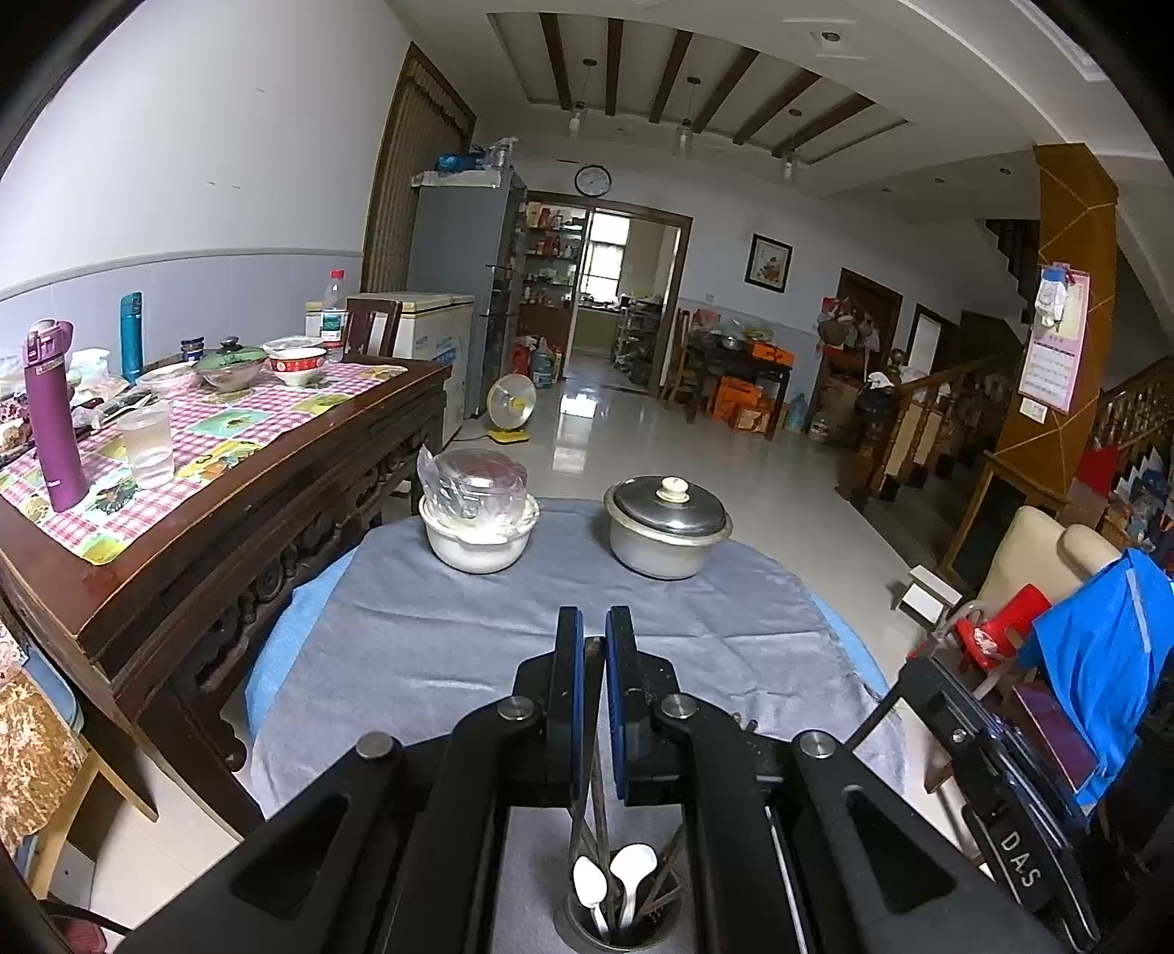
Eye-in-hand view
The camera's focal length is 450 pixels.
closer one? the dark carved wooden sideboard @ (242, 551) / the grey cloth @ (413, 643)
the dark carved wooden sideboard
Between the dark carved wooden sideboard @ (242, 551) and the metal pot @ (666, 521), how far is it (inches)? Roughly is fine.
23in
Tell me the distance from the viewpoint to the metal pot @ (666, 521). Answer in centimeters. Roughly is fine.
68cm
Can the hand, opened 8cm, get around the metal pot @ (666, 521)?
no
